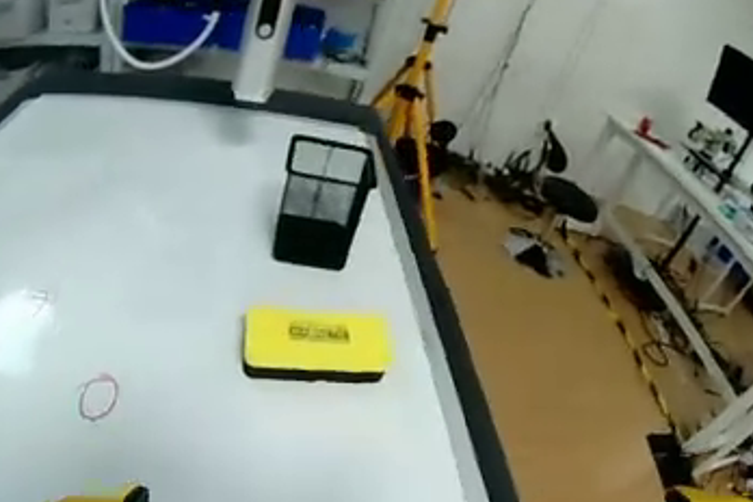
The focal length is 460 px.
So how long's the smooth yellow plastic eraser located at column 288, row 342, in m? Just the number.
0.107

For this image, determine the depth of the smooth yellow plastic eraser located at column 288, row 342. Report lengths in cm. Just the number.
31.7

